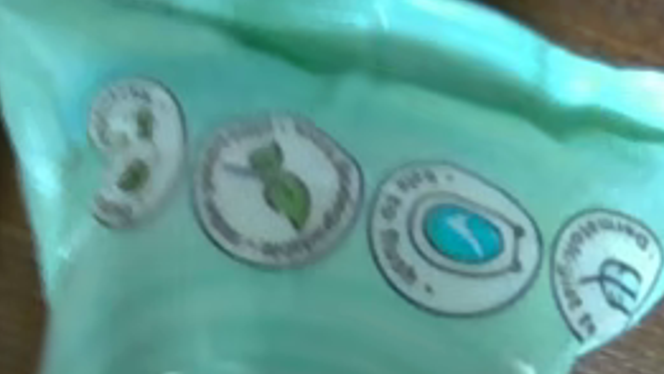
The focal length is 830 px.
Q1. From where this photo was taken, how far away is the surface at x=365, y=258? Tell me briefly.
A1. Estimated at 71 mm.

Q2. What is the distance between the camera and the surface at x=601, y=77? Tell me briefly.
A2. Looks like 88 mm.

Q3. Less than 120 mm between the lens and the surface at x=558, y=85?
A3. yes

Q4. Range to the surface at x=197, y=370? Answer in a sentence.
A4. It's about 68 mm away.

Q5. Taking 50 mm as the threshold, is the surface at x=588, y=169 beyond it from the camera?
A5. yes

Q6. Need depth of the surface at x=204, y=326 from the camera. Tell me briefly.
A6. About 69 mm.

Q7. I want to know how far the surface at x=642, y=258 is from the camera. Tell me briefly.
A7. Approximately 82 mm.

